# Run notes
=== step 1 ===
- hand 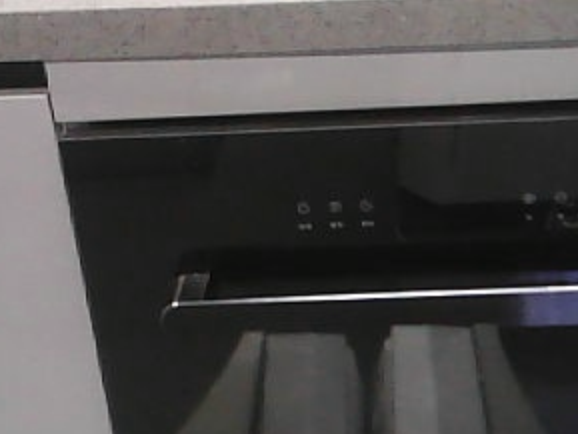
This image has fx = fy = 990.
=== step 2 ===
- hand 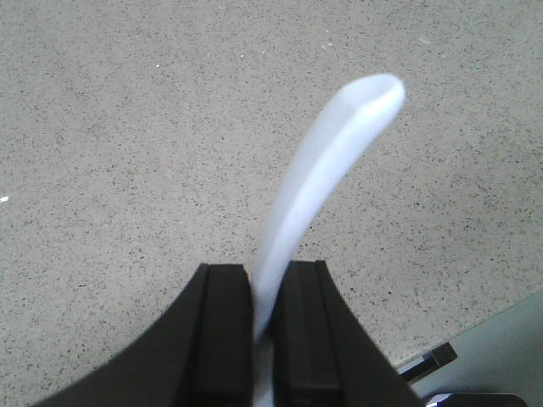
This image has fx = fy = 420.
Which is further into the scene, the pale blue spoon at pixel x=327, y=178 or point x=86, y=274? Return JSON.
{"value": "point x=86, y=274"}

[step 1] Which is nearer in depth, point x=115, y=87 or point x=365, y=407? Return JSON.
{"value": "point x=365, y=407"}

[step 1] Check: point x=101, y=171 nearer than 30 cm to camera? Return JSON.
{"value": false}

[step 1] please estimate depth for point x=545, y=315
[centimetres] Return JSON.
{"value_cm": 76.4}

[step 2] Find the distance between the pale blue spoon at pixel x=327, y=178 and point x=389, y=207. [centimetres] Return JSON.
{"value_cm": 28.7}

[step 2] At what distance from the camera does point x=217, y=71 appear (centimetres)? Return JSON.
{"value_cm": 43.1}

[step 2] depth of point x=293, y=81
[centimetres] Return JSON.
{"value_cm": 42.3}

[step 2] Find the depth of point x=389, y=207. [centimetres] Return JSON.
{"value_cm": 35.9}

